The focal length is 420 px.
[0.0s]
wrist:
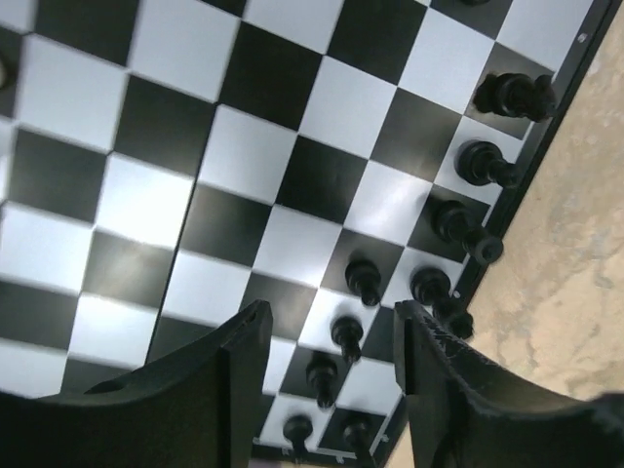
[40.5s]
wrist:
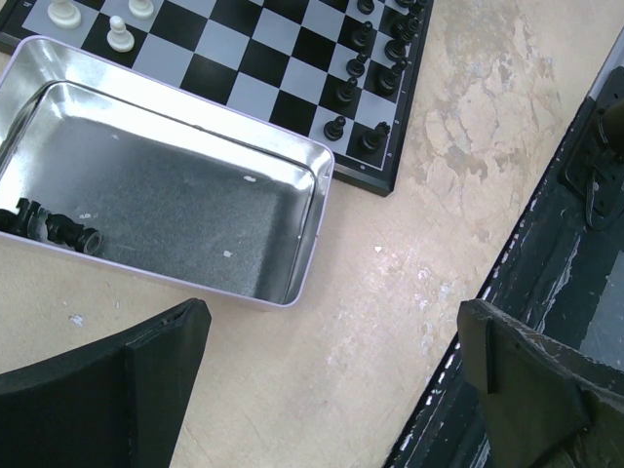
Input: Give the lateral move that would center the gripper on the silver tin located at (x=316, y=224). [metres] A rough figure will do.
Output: left by 0.02 meters
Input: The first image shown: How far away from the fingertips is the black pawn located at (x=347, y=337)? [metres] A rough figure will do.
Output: 0.06 meters
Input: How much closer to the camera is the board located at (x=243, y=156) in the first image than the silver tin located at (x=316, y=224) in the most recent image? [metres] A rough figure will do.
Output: 0.12 meters
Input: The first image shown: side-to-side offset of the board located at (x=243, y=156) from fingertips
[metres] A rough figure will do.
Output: left by 0.04 meters
